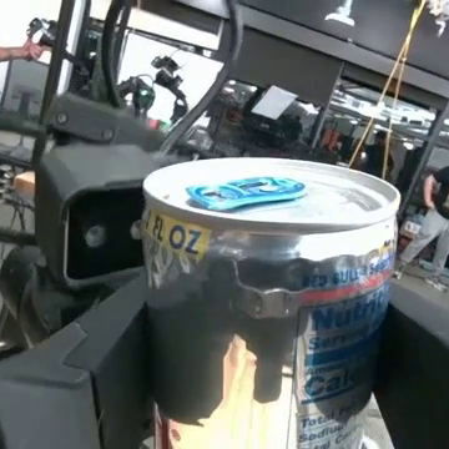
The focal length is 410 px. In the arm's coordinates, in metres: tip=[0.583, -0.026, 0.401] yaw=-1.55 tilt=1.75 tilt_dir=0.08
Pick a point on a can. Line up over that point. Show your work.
Can: at (270, 272)
Where the gripper would land: (264, 288)
Error right in the image ~ -0.008 m
Error up in the image ~ -0.042 m, ignoring height (the point only appears above the landing spot because of the viewpoint)
Image right, in the arm's axes = (cos(yaw), sin(yaw)) = (cos(-1.55), sin(-1.55)) = (0.021, -1.000)
Image up, in the arm's axes = (-sin(yaw), cos(yaw)) = (1.000, 0.021)
Move = error right * image right + error up * image up = -0.008 * (0.021, -1.000) + (-0.042) * (1.000, 0.021) = (-0.042, 0.007) m
Goal = tip + move = (0.583, -0.026) + (-0.042, 0.007) = (0.541, -0.019) m
Length of the move = sqrt((-0.042)**2 + 0.007**2) = 0.043 m
Lined up to begin with (within 0.02 m)? 0.043 >= 0.02, so no
